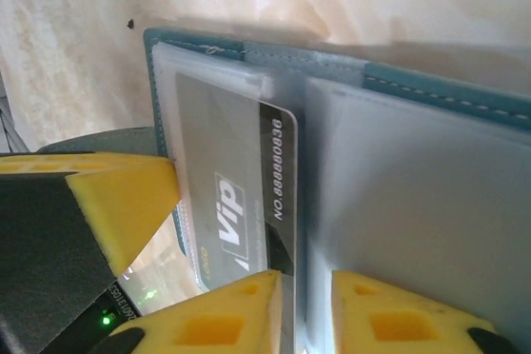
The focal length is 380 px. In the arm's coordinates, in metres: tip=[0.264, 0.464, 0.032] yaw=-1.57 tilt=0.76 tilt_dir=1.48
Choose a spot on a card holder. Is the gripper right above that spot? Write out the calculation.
Card holder: pixel (489, 186)
Where the gripper would land: (325, 274)
Offset right in the image ≈ 0.035 m
Offset up in the image ≈ 0.039 m
Image right, in the arm's axes = (cos(yaw), sin(yaw)) = (cos(-1.57), sin(-1.57)) = (0.001, -1.000)
Image up, in the arm's axes = (-sin(yaw), cos(yaw)) = (1.000, 0.001)
Move = offset right · image right + offset up · image up = 0.035 · (0.001, -1.000) + 0.039 · (1.000, 0.001) = (0.039, -0.035) m
Target = tip + move = (0.264, 0.464) + (0.039, -0.035) = (0.303, 0.429) m
Length of the move = √(0.039² + (-0.035)²) = 0.052 m
Lined up (within 0.02 m)? 0.052 ≥ 0.02, so no
